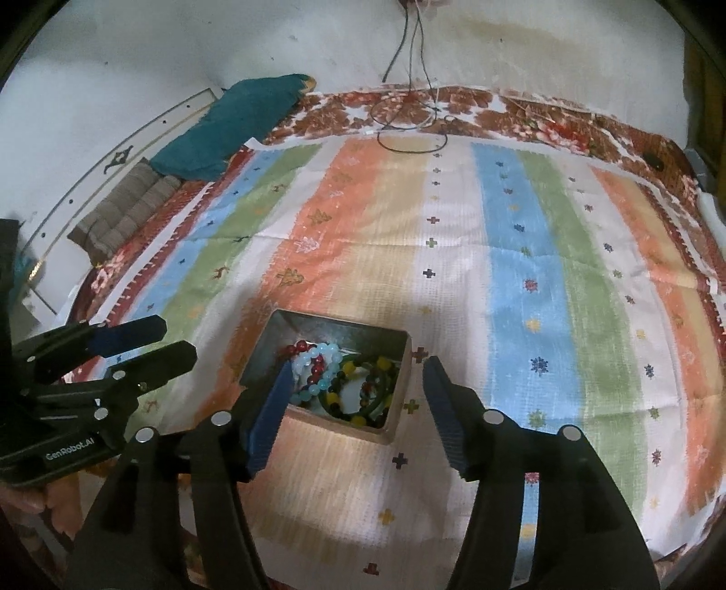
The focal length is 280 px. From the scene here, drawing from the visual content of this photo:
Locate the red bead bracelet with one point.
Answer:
[312, 363]

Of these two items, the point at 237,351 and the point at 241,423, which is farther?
the point at 237,351

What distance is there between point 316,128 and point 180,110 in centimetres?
64.7

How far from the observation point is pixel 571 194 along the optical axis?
1.391 feet

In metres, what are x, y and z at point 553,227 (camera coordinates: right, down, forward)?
(0.316, -0.115, 0.372)

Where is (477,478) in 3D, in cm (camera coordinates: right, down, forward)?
(3.4, 5.3, 6.5)

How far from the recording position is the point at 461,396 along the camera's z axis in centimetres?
8.9

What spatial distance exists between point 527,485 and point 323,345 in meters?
0.26

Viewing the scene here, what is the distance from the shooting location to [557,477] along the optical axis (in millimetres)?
50

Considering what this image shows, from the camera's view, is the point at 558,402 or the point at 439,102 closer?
the point at 558,402

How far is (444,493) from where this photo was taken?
194 millimetres

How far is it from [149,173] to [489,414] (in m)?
1.04

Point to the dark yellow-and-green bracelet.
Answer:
[364,394]

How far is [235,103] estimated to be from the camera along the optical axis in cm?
72.9

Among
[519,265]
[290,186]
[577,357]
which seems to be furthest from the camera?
[290,186]

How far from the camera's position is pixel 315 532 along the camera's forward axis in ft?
0.59

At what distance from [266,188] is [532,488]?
0.68 metres

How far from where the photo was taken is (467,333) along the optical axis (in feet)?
0.96

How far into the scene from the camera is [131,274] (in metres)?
0.46
